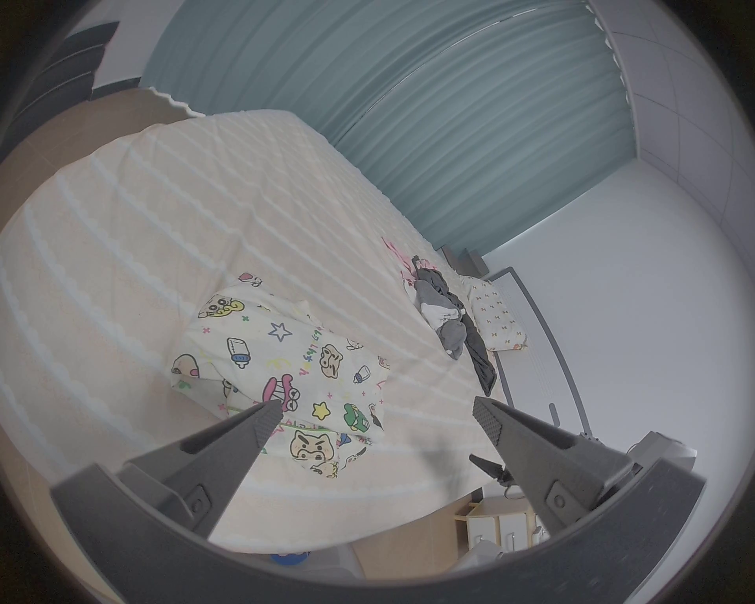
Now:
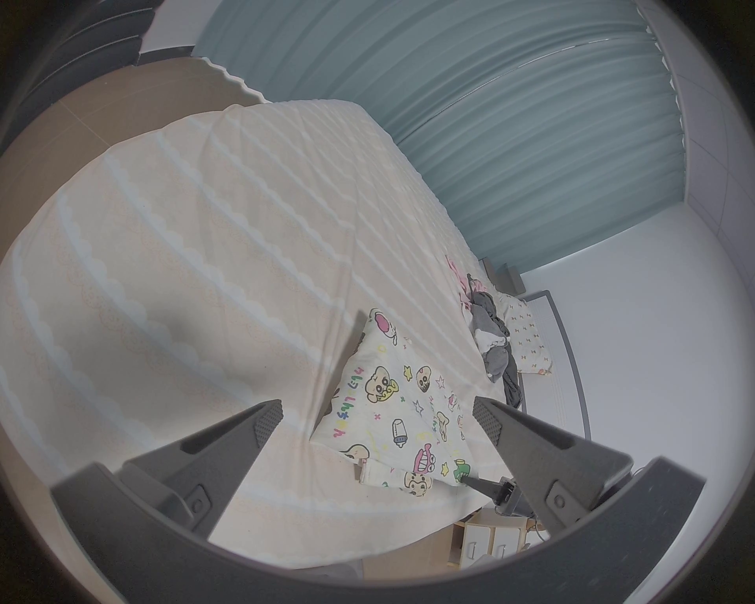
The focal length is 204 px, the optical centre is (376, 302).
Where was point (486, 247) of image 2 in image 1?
[442, 235]
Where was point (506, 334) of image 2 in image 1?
[459, 306]
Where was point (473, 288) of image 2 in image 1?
[418, 266]
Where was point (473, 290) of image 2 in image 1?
[418, 268]
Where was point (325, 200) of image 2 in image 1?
[226, 187]
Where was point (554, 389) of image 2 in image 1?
[533, 362]
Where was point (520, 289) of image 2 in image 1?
[483, 271]
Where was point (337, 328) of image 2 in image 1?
[217, 288]
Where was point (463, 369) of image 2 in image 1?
[404, 342]
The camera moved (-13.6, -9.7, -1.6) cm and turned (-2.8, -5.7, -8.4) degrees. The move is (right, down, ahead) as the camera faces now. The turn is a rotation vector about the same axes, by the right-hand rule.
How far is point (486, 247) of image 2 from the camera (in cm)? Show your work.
Same point in image 1: (442, 235)
Lens distortion: too large to triangulate
Estimated depth ≈ 167.6 cm
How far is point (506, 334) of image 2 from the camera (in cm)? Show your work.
Same point in image 1: (459, 306)
Lens distortion: too large to triangulate
Estimated depth ≈ 74.5 cm
